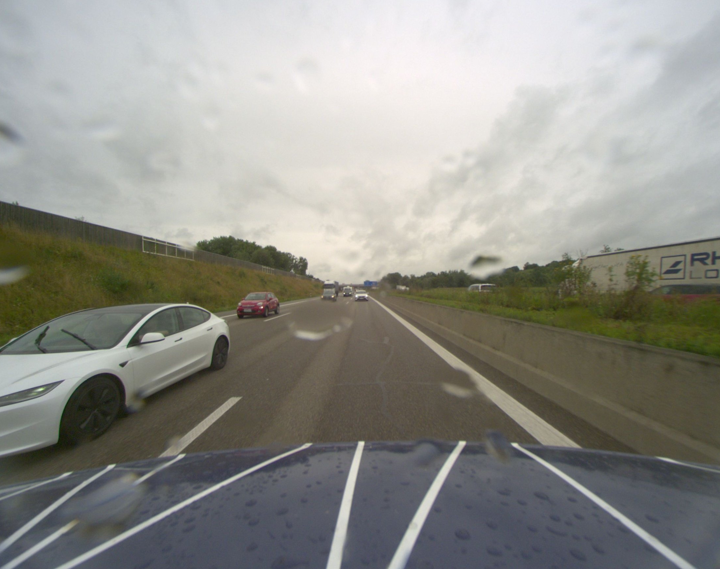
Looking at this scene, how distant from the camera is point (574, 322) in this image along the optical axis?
5.95 meters

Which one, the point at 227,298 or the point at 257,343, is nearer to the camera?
the point at 257,343

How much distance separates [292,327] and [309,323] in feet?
4.75

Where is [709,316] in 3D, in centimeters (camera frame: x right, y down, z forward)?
(454, 42, 384)

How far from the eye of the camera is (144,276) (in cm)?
2786

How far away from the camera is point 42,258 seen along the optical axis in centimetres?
2021

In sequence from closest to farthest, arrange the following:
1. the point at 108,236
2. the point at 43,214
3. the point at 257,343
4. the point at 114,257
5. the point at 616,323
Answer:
the point at 616,323, the point at 257,343, the point at 43,214, the point at 114,257, the point at 108,236

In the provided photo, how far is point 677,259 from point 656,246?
4.68 ft

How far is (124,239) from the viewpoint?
31.9m

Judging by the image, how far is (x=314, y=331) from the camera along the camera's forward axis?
40.1ft

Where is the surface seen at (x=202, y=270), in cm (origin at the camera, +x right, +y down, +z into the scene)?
(-2170, -194, 4139)

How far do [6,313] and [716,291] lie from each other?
23.5m

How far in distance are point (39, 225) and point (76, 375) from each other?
3044cm

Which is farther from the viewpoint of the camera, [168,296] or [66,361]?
[168,296]

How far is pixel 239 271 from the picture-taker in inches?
2177

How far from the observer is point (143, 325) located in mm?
4495

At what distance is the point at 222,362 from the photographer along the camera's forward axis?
6099 mm

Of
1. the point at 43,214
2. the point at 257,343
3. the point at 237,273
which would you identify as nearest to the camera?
the point at 257,343

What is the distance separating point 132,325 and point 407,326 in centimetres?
986

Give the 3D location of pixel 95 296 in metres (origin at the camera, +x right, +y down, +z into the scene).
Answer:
(-16.96, 0.81, 19.30)

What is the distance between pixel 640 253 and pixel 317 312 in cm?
2084

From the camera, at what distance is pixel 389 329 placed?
39.9 feet

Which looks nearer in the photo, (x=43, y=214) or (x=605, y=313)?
(x=605, y=313)
